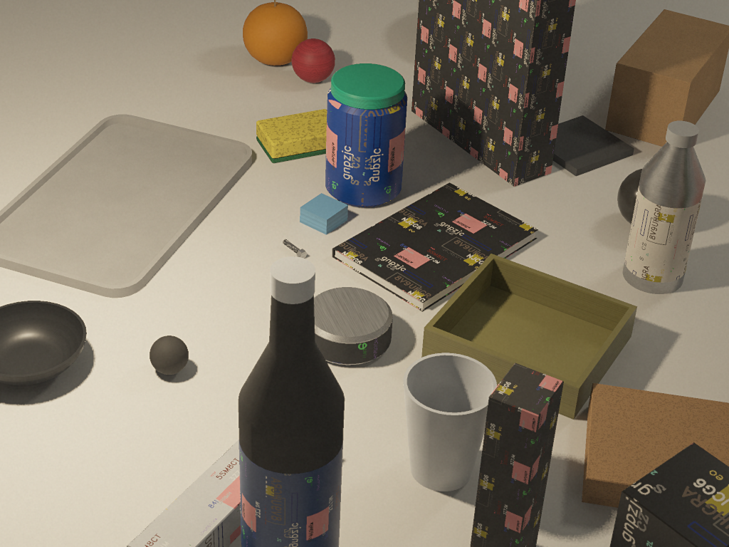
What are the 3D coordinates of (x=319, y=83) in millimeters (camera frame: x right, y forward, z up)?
(-58, 1717, 242)

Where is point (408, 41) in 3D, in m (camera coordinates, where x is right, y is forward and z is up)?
(0.059, 1.821, 0.314)

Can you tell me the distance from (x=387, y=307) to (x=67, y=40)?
73.0 centimetres

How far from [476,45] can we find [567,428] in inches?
19.58

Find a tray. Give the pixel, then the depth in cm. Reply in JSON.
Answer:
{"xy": [118, 204], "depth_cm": 147.3}

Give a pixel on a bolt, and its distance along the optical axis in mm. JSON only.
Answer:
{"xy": [295, 248], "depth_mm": 1413}

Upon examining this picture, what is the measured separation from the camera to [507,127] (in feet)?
4.965

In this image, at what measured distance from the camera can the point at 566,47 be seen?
1.465 m

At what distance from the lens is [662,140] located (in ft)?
5.310

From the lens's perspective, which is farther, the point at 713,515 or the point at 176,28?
the point at 176,28

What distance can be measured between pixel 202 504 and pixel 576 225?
593mm

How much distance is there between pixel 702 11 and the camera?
193.4 cm

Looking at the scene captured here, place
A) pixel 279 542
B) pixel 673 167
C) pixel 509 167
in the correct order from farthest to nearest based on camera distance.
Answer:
pixel 509 167, pixel 673 167, pixel 279 542

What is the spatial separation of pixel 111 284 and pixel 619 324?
50.5cm

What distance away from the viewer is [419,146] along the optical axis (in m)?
1.603

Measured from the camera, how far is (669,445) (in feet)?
3.813

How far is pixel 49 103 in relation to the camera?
1650mm

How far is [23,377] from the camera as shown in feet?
3.935

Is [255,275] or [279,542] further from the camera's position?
[255,275]
